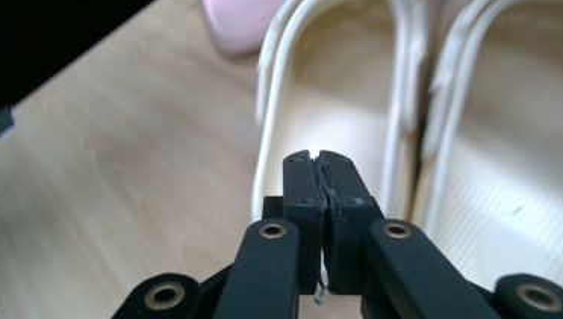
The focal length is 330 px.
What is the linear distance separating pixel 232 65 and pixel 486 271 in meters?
0.27

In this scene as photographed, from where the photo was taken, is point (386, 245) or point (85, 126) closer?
point (386, 245)

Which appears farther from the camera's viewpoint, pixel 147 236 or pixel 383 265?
pixel 147 236

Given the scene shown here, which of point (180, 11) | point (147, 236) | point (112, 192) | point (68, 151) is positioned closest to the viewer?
point (147, 236)

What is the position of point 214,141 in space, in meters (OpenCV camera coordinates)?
(-0.057, -0.015, 0.280)

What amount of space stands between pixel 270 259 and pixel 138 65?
1.216 ft

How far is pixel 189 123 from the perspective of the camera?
30.0 centimetres

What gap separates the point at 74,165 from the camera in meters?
0.31

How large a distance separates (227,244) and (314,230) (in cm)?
15.6

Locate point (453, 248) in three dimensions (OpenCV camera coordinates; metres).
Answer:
(0.097, 0.050, 0.182)

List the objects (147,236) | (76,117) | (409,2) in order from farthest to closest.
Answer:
(76,117)
(147,236)
(409,2)

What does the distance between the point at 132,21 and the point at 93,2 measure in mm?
136

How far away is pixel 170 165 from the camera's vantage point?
0.911 feet

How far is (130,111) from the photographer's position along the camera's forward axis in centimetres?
33.2

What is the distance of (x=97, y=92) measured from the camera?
1.198 feet

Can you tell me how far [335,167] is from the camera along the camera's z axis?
0.322ft

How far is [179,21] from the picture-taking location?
404mm

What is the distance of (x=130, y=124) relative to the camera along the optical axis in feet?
1.05

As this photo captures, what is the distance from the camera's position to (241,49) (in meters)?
0.32

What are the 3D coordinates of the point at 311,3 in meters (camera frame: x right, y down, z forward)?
(0.017, -0.090, 0.189)

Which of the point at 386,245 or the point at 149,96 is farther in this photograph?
the point at 149,96

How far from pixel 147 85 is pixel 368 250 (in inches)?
13.16

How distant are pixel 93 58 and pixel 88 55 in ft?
0.05
